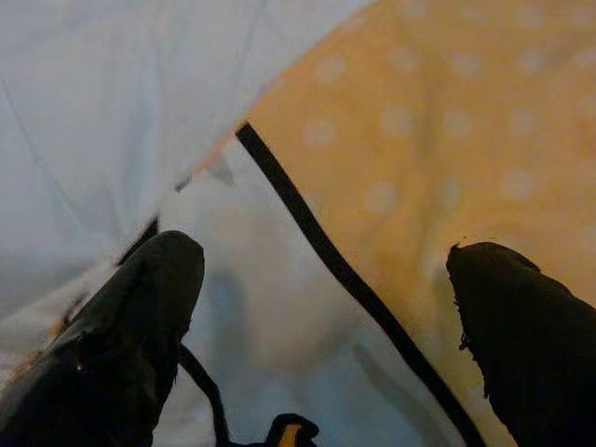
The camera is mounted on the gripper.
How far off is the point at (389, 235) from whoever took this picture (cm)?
The distance from the camera to the point at (389, 235) is 14 cm.
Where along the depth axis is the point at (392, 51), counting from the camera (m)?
The point at (392, 51) is at a depth of 0.16 m.
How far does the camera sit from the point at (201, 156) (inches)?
From where the picture was taken, the point at (201, 156) is about 6 in away.
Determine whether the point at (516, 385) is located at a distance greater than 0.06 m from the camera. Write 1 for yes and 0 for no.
1
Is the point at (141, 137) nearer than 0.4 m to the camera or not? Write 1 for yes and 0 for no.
1
